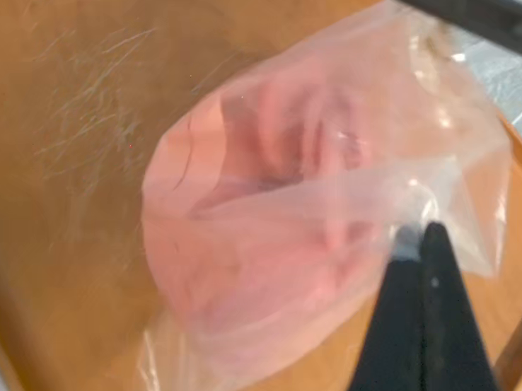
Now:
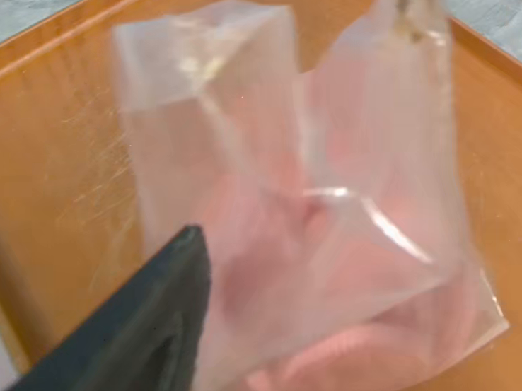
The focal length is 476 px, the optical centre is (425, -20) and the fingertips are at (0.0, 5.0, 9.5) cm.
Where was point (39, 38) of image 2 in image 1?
out of view
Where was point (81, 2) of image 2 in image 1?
out of view
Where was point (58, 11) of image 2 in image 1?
out of view
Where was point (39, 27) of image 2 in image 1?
out of view
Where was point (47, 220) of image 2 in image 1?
[5, 170]
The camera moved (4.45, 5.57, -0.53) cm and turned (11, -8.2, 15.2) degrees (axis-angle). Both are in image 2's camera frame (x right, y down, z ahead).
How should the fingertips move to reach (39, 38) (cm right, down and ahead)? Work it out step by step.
In image 1: out of view, so can't triangulate
Depth by eye ≈ 25.8 cm
Right of the camera = (x − centre x) × depth ÷ focal length = (39 − 425) × 25.8 ÷ 476 = -20.9 cm
Down from the camera = (y − centre y) × depth ÷ focal length = (38 − (-20)) × 25.8 ÷ 476 = 3.1 cm
From the fingertips = (right, down, depth) − fingertips = (-20.9, 3.1, 25.8) − (0.0, 5.0, 9.5) = (-20.9, -1.9, 16.3) cm
Would the fingertips close on that exact spot? no
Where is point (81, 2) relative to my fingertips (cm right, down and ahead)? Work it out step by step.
In image 1: out of view, so can't triangulate
Depth by eye ≈ 27.0 cm
Right of the camera = (x − centre x) × depth ÷ focal length = (81 − 425) × 27.0 ÷ 476 = -19.5 cm
Down from the camera = (y − centre y) × depth ÷ focal length = (2 − (-20)) × 27.0 ÷ 476 = 1.2 cm
From the fingertips = (right, down, depth) − fingertips = (-19.5, 1.2, 27.0) − (0.0, 5.0, 9.5) = (-19.5, -3.8, 17.5) cm
Would the fingertips close on that exact spot? no
